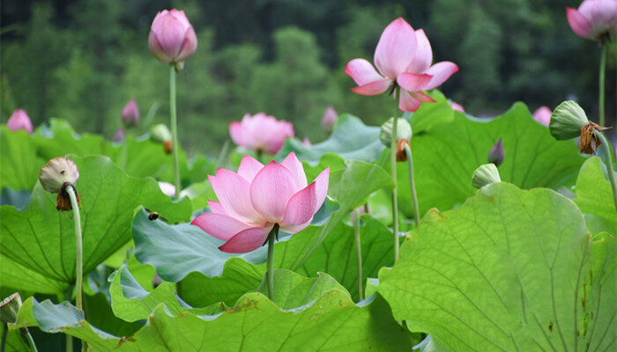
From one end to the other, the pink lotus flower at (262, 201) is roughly 0.19 m.
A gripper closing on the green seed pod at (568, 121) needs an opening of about 0.06 m.
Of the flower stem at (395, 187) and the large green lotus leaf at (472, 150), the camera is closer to the flower stem.
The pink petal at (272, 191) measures 0.06 m across.
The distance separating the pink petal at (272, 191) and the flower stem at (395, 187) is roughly 0.29 m.
